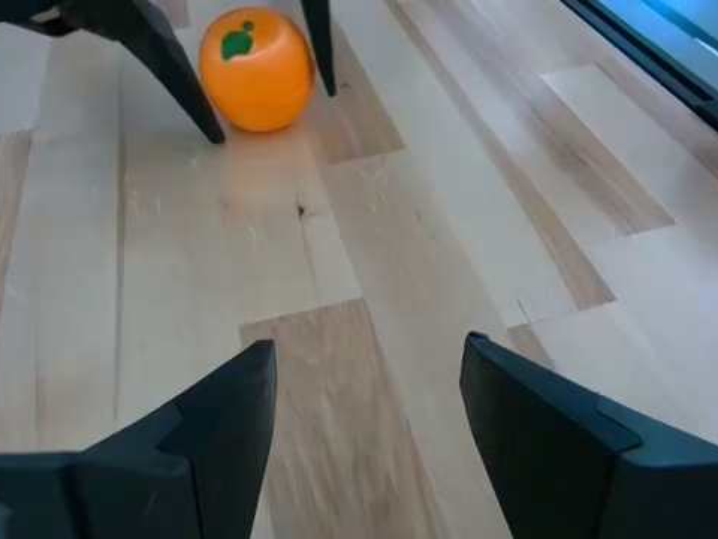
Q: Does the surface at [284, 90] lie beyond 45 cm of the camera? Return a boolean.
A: false
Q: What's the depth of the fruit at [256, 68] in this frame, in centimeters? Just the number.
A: 20.5
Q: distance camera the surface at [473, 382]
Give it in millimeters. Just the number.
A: 100
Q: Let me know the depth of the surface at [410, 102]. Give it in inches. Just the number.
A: 10.3
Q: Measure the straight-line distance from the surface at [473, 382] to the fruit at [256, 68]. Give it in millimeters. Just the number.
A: 166
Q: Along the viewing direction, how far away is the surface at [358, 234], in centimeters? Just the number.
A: 20.4
